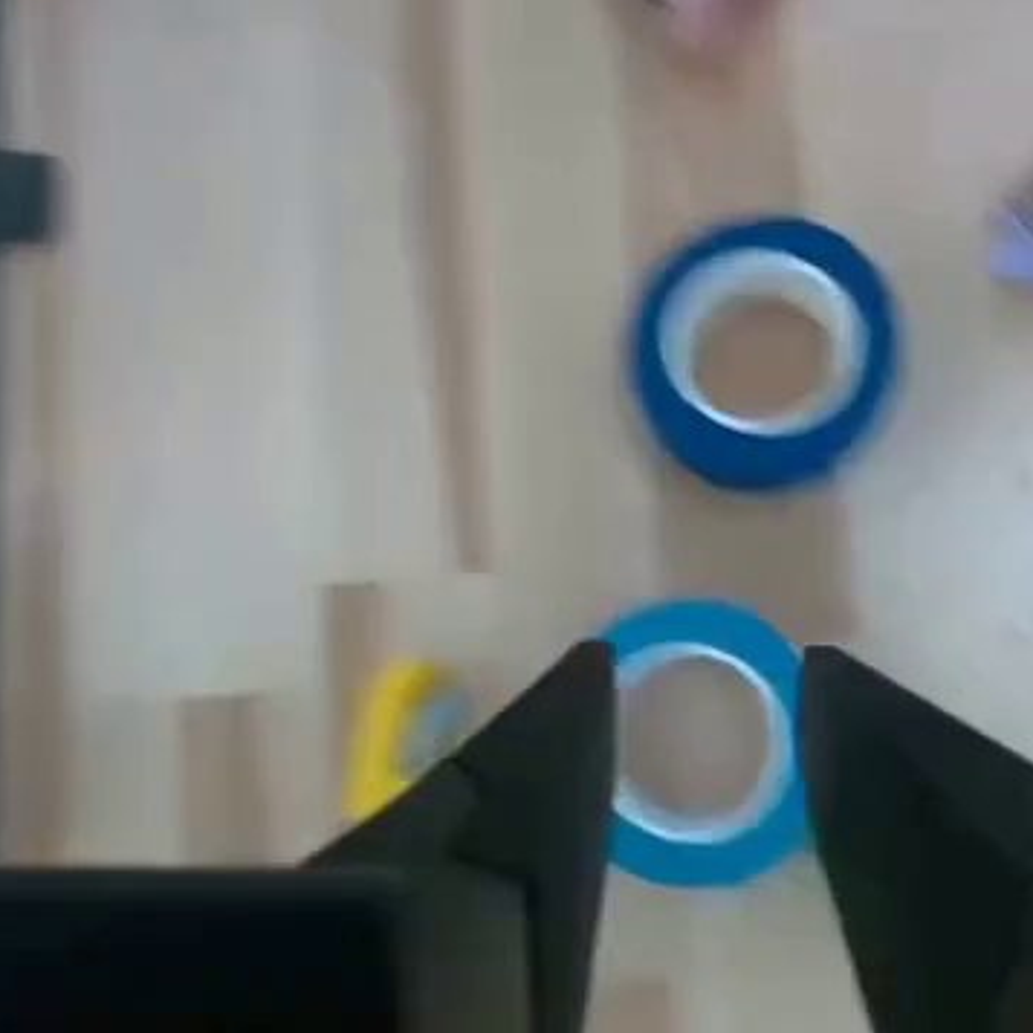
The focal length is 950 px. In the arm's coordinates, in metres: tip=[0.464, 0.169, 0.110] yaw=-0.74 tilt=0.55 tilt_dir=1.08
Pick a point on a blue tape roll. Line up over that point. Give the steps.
Blue tape roll: pixel (704, 736)
Where the gripper would land: (738, 681)
Gap right in the picture ≈ -0.008 m
Gap up in the picture ≈ -0.013 m
Picture right, in the arm's axes = (cos(yaw), sin(yaw)) = (cos(-0.74), sin(-0.74)) = (0.738, -0.674)
Picture up, in the arm's axes = (-sin(yaw), cos(yaw)) = (0.674, 0.738)
Move = gap right * picture right + gap up * picture up = -0.008 * (0.738, -0.674) + (-0.013) * (0.674, 0.738) = (-0.015, -0.004) m
Target = tip + move = (0.464, 0.169) + (-0.015, -0.004) = (0.449, 0.165) m
Distance to move = sqrt((-0.015)^2 + (-0.004)^2) = 0.016 m
Lined up already (within 0.02 m)? 0.016 < 0.02, so yes
